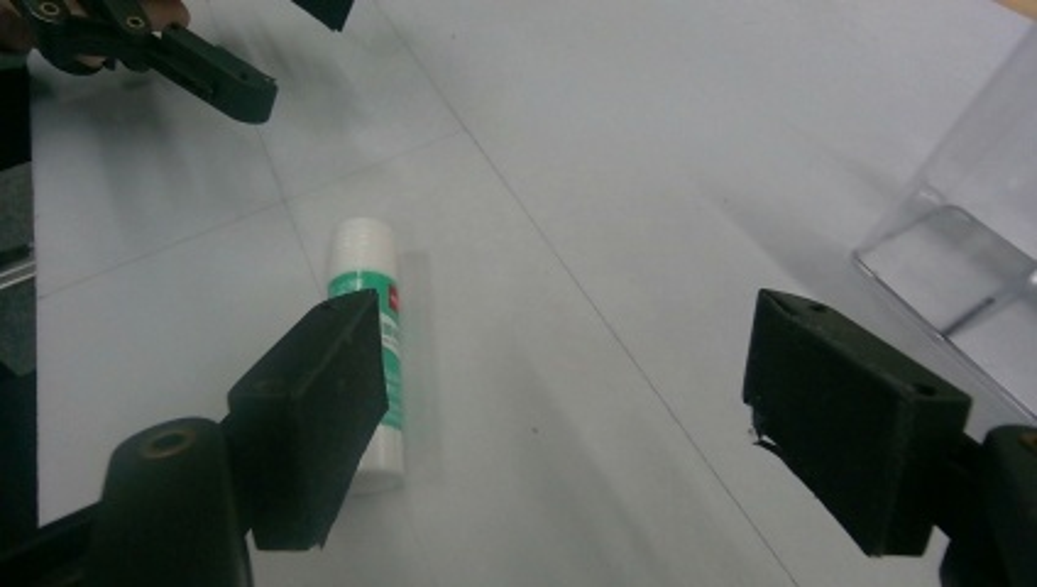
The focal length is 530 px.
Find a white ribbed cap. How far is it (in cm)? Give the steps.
Pixel: (360, 243)
Endpoints: (331, 248), (394, 248)
Size in the image = 394 - 331 = 63 px
True size ≈ 2.3 cm
Distance from the camera = focal length · true size / size in the image = 530 · 2.3 / 63 = 19.3 cm
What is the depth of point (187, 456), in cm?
6.1
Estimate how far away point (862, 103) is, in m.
0.26
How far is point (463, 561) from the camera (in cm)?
15.9
